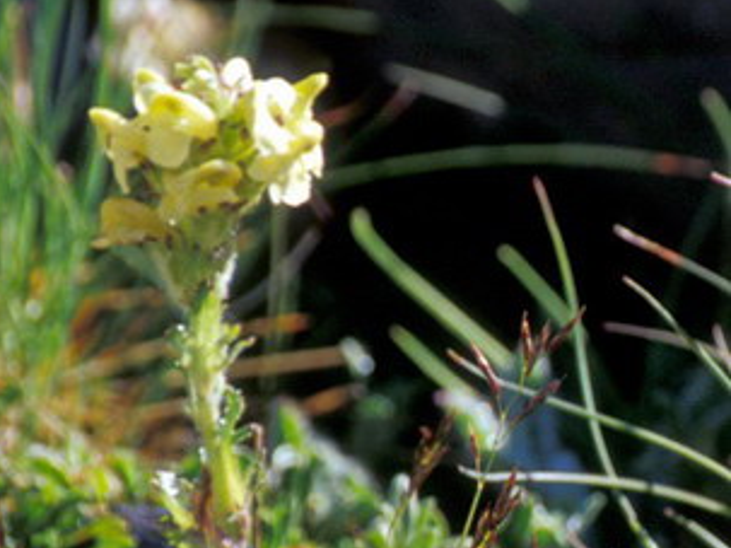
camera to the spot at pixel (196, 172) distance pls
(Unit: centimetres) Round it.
~38 centimetres
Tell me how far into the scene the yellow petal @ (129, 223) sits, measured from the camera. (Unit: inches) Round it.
~15 inches
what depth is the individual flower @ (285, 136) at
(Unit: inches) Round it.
~15 inches
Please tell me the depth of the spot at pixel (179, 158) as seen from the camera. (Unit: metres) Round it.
~0.38 metres
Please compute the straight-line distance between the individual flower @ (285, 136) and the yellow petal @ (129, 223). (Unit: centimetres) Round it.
~3 centimetres
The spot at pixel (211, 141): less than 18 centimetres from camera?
No
